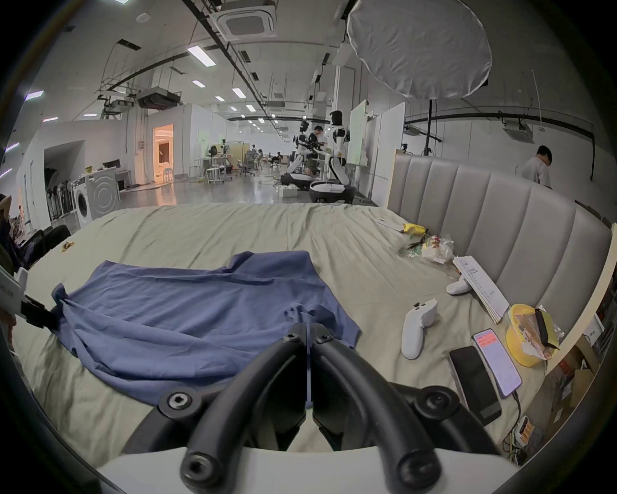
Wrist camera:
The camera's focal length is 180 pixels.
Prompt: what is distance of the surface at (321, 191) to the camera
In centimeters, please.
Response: 272.2 cm

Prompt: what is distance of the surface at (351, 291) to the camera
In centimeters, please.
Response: 37.9 cm

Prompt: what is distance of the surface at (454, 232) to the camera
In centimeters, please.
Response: 54.9 cm

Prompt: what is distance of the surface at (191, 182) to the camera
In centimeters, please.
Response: 490.5 cm

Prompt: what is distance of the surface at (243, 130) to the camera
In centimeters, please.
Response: 596.1 cm

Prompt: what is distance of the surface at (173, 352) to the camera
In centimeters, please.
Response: 20.3 cm

